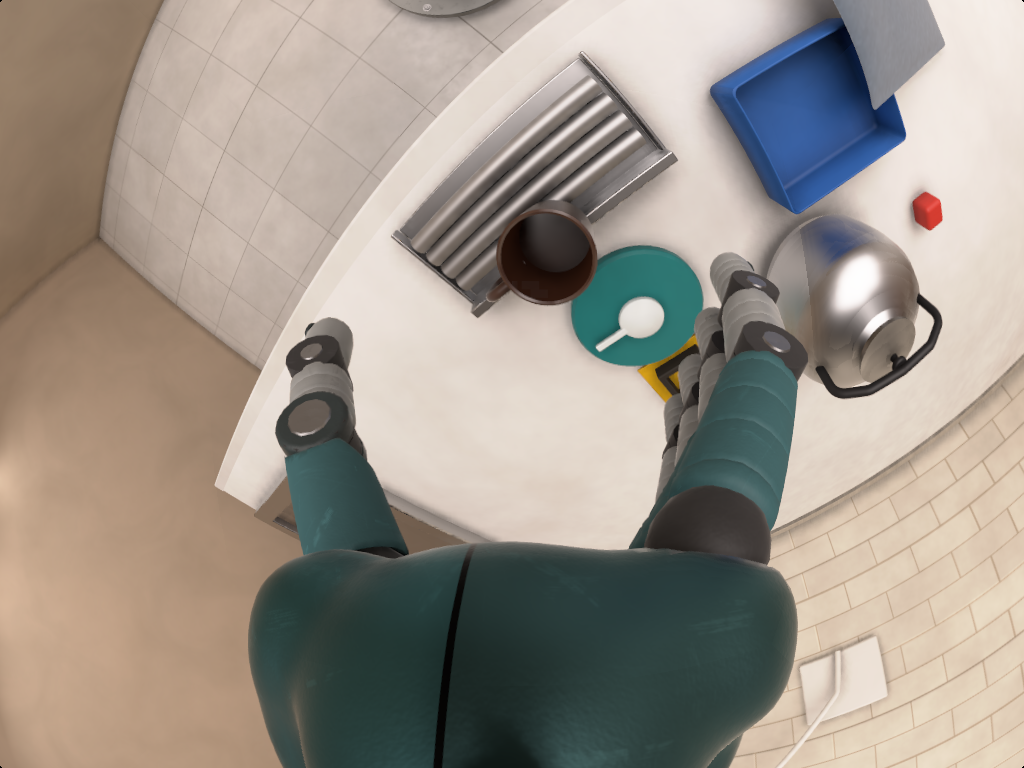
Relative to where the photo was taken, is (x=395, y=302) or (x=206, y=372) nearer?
(x=395, y=302)

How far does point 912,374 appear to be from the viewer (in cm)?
51.4

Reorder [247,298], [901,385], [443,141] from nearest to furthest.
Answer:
[443,141] → [901,385] → [247,298]

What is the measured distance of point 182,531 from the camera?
110.4cm

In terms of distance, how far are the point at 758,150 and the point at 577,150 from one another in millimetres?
194

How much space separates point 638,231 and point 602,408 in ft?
0.978

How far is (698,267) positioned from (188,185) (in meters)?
1.891

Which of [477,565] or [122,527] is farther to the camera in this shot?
[122,527]

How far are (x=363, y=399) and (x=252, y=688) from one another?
1.483 m

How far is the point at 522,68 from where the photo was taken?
295mm

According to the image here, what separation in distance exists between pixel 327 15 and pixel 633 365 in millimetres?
1407

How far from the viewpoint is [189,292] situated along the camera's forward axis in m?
1.451

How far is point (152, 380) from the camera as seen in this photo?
1.260 metres

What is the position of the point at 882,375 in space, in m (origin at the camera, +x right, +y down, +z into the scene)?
(0.431, -0.010, 0.300)

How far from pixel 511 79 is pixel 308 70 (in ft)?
3.778

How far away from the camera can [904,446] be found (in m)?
0.683

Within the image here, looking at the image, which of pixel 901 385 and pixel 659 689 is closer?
pixel 659 689

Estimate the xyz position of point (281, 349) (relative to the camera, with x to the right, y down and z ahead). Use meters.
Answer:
(-0.381, -0.057, 0.557)

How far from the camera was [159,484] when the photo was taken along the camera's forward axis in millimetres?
1110

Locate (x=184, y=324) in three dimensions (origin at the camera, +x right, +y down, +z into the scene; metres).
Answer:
(-1.739, -0.316, 1.507)

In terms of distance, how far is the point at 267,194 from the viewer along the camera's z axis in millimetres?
1162

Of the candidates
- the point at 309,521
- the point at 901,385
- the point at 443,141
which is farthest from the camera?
the point at 901,385

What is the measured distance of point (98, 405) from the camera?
38.72 inches
